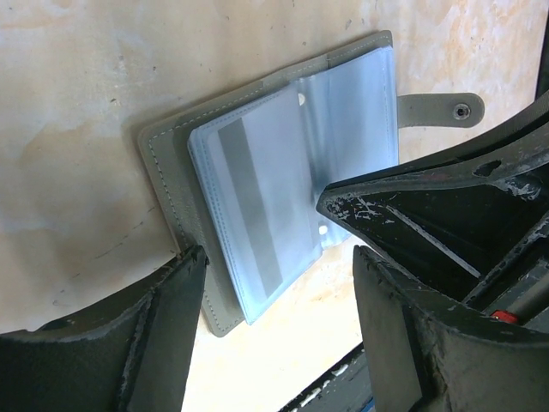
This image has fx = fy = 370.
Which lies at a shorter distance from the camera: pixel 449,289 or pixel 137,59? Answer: pixel 137,59
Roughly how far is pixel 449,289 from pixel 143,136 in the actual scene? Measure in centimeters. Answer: 13.8 centimeters
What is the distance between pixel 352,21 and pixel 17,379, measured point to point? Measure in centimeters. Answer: 20.1 centimeters
